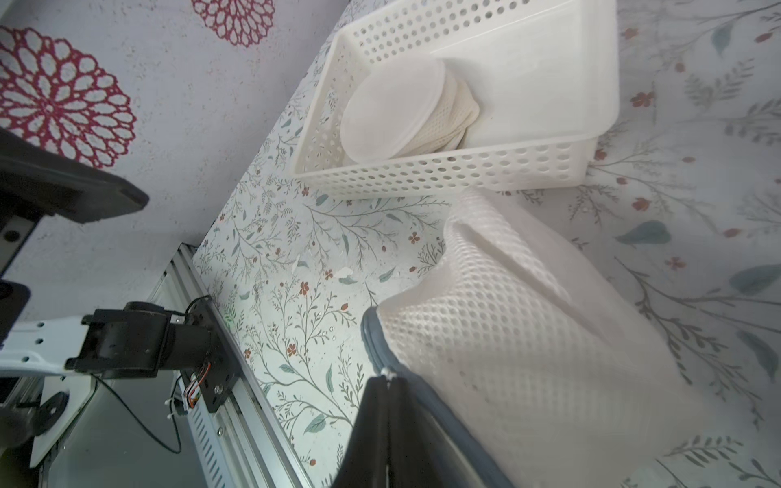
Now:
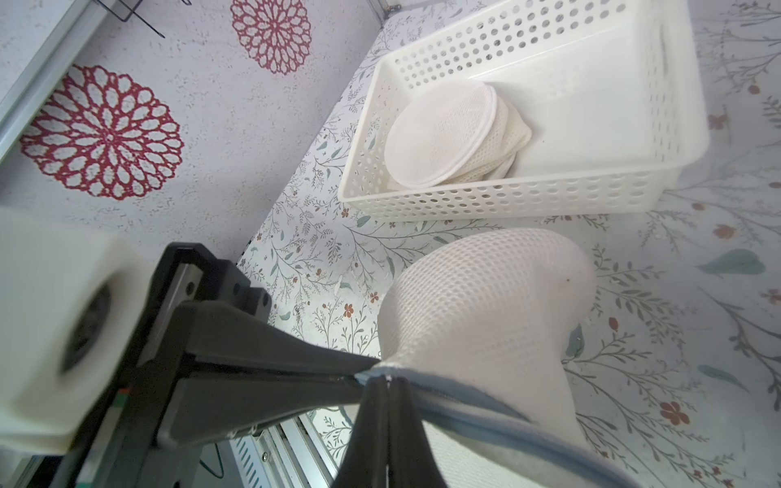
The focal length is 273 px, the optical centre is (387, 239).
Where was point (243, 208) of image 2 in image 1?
[206, 187]
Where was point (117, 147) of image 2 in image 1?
[59, 119]
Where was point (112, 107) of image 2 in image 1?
[50, 76]
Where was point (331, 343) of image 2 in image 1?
[286, 320]
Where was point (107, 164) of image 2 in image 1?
[48, 138]
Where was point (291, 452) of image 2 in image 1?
[245, 426]
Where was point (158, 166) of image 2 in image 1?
[107, 141]
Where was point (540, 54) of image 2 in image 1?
[495, 30]
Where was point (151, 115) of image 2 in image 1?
[97, 85]
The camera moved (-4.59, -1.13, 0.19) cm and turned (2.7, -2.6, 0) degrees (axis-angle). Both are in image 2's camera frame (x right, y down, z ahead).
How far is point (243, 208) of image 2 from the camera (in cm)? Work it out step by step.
Match in image 1: (206, 187)
Lens distortion: small
Without the rotation = (206, 187) rotated by (-2.7, 2.6, 0) degrees = (225, 201)
Shift in x = 225 - 243 = -18 px
Pixels from centre = 225 - 387 = -162 px
Depth = (focal length × move right - pixels from centre × move ahead) / shift = (273 × (-4.59) - (-162) × 0.19) / (-18) = (-1253.07 - (-30.78)) / (-18) = -1222.29 / (-18) = 67.9 cm
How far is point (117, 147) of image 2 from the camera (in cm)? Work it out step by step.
Match in image 1: (59, 119)
Lens distortion: small, but non-square pixels can throw off triangulation
Depth ≈ 49.2 cm
